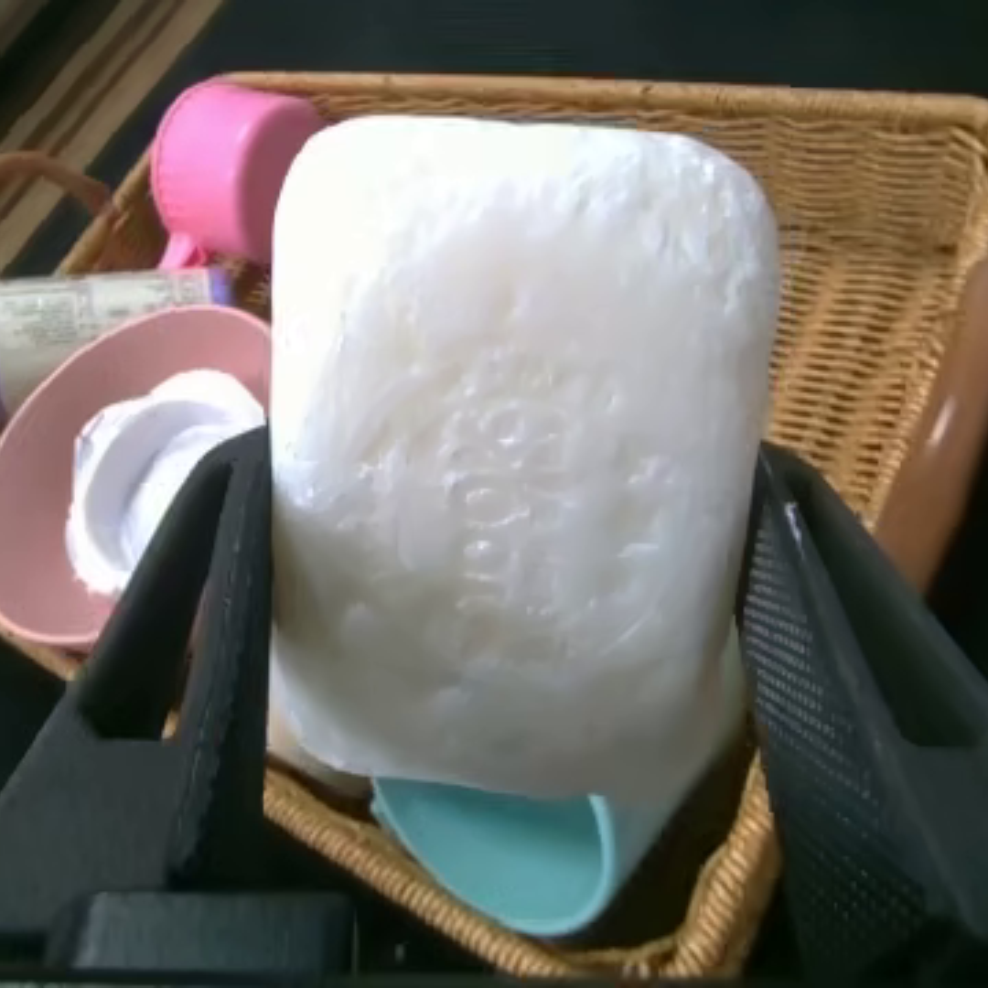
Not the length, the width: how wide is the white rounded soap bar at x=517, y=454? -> 6.2 centimetres.
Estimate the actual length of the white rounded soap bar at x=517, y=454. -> 9.2 centimetres.
